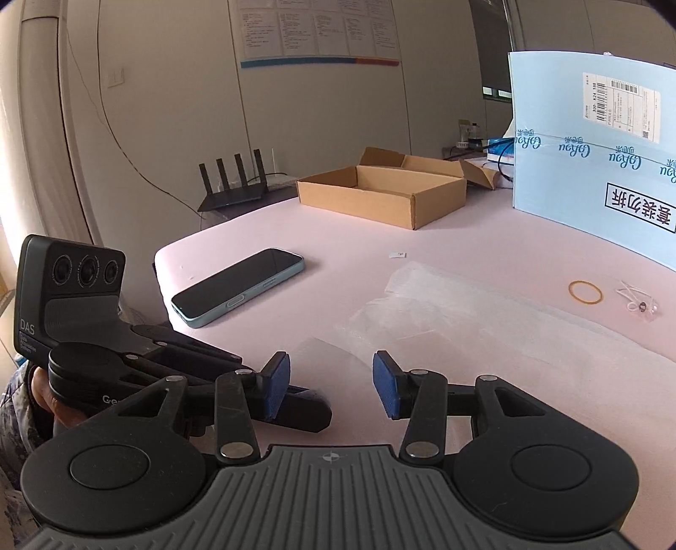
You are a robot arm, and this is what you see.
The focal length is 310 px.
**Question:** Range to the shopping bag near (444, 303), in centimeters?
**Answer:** 26.9

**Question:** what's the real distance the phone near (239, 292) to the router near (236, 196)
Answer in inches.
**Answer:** 43.0

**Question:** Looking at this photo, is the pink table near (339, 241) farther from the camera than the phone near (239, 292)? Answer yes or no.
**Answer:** yes

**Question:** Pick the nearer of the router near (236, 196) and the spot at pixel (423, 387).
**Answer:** spot at pixel (423, 387)

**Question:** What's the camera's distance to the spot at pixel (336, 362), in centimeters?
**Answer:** 22.5

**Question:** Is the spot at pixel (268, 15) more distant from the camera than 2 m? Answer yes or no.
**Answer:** no

